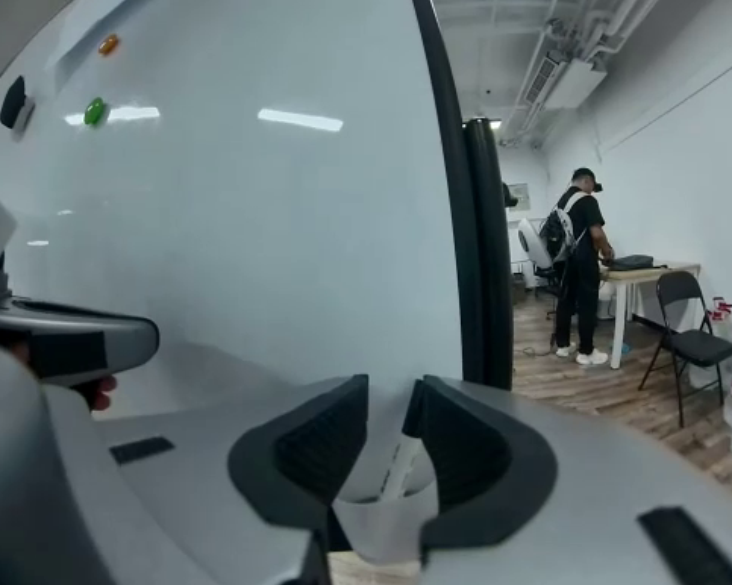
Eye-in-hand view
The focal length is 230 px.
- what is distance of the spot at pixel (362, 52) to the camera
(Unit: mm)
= 128
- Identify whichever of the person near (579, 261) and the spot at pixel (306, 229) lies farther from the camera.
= person near (579, 261)
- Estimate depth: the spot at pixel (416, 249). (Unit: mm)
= 154
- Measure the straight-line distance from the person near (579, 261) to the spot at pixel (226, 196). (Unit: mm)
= 2286
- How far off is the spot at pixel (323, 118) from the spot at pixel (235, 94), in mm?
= 77
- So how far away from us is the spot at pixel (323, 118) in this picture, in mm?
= 137
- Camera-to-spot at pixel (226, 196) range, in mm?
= 141
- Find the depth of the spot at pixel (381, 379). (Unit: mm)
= 166
